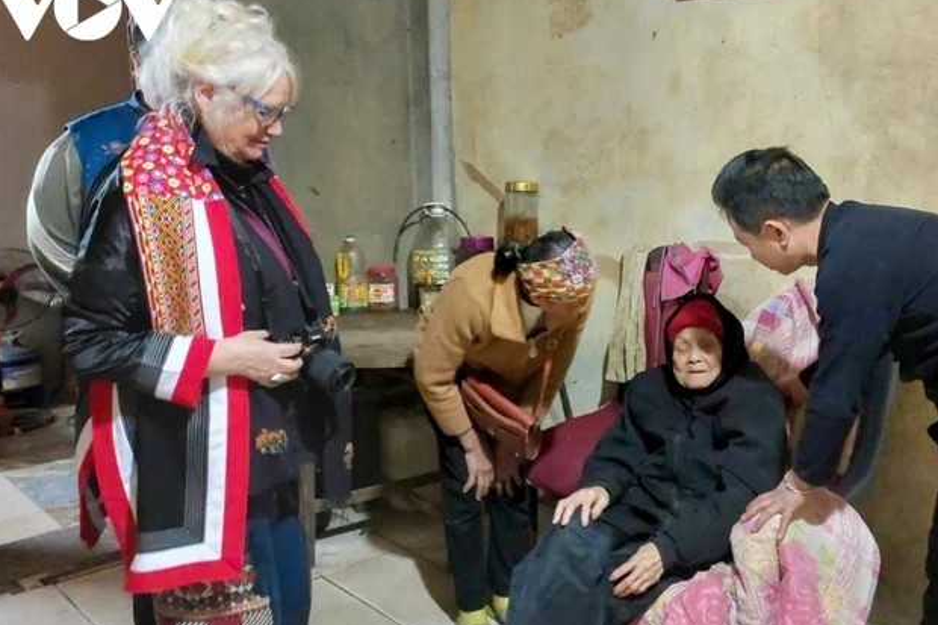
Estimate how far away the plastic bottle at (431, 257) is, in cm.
288.1
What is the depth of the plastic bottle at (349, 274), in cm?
284.6
